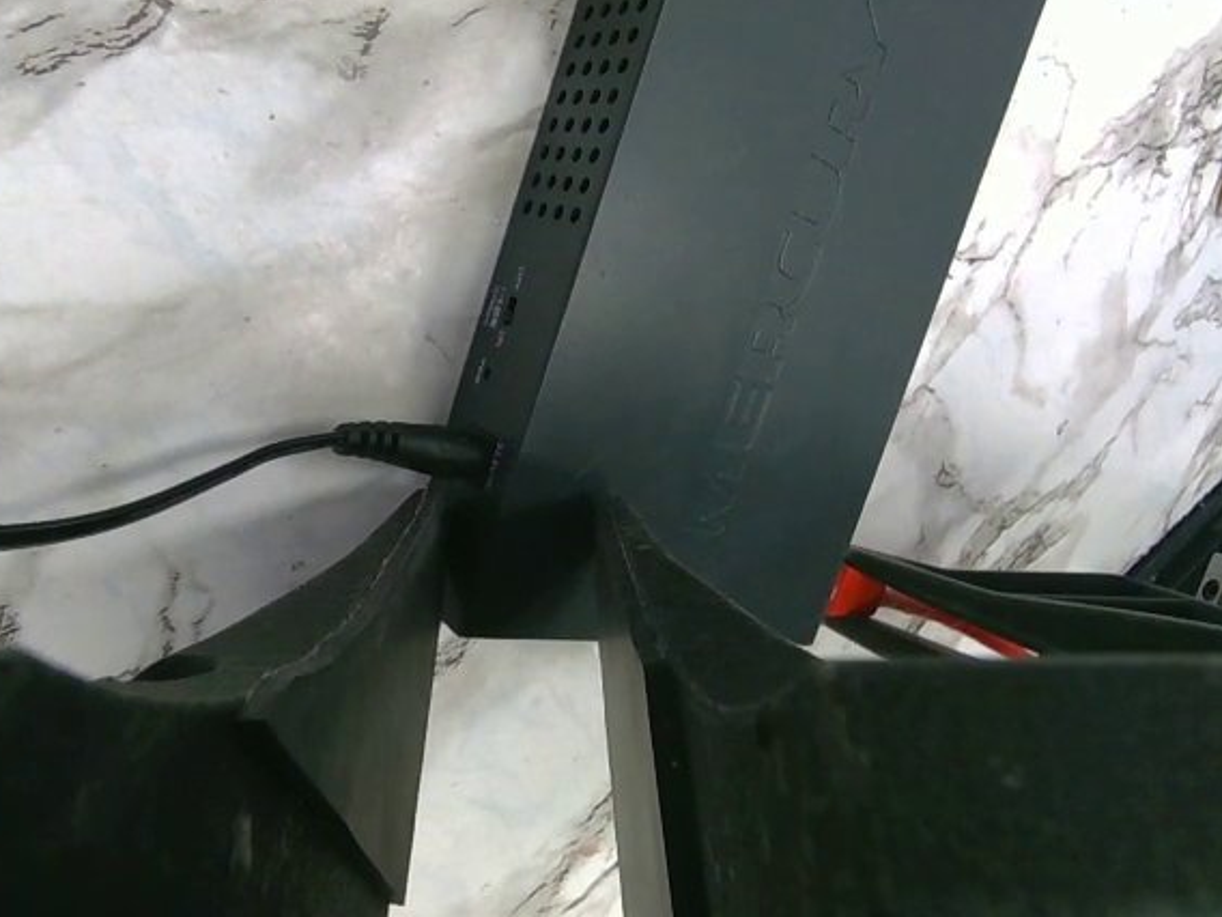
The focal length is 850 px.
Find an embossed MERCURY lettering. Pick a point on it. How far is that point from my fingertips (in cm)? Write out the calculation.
Where the fingertips would meet: at (522, 517), depth ≈ 14.9 cm
Embossed MERCURY lettering: at (814, 212), depth ≈ 16.0 cm
Forward = object depth - fingertip depth = 16.0 - 14.9 = 1.1 cm
Right of the fingertips ≈ 5.5 cm
Down from the fingertips ≈ -5.7 cm
Distance = √(forward² + right² + down²) = √(1.1² + 5.5² + (-5.7)²) = 8.0 cm
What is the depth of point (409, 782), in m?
0.098
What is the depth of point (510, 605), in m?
0.148
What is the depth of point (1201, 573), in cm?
40.5
